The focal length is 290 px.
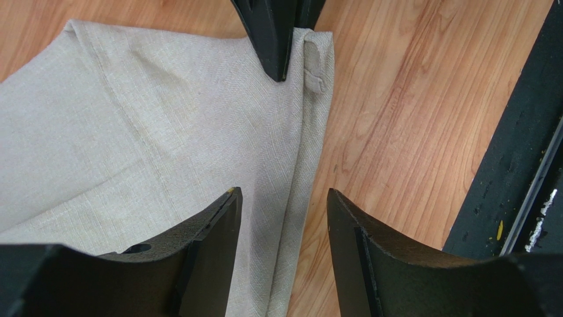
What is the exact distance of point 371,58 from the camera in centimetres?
19.5

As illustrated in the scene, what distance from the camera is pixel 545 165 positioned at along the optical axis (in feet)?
0.590

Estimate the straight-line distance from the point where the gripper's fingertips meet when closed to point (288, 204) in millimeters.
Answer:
30

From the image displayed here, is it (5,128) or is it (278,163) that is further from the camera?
(5,128)

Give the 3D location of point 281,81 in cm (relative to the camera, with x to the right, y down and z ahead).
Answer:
(-0.2, -4.6, 16.3)

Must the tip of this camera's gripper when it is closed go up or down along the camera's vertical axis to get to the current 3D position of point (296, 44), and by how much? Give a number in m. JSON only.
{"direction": "up", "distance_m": 0.078}

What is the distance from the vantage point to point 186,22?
8.92 inches

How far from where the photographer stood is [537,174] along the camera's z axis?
7.18 inches

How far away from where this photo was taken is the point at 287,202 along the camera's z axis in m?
0.178

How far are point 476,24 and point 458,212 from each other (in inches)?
4.79

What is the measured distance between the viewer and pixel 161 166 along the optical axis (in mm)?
220

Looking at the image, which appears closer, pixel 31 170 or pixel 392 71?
pixel 392 71

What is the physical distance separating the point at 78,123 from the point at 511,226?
13.21 inches

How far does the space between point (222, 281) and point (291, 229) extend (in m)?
0.078

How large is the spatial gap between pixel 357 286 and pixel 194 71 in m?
0.194

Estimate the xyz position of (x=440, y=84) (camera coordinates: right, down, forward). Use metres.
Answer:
(0.101, -0.050, 0.185)

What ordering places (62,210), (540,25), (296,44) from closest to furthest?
(296,44)
(540,25)
(62,210)

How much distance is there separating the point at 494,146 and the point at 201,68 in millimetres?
211

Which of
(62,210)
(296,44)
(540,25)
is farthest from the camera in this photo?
(62,210)

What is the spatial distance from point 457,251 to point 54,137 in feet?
1.064

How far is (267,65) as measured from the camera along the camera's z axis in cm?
15.9

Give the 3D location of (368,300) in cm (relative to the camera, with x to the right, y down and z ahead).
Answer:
(2.3, 3.8, 7.8)

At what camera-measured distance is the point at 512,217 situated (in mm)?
185

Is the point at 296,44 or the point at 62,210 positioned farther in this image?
the point at 62,210

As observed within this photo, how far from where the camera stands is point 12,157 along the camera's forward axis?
246 mm

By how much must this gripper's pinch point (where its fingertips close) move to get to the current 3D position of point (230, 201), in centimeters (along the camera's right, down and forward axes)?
(-2.3, -0.1, -2.3)

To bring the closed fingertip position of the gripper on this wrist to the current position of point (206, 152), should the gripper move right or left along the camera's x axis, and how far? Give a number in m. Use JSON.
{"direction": "left", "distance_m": 0.058}
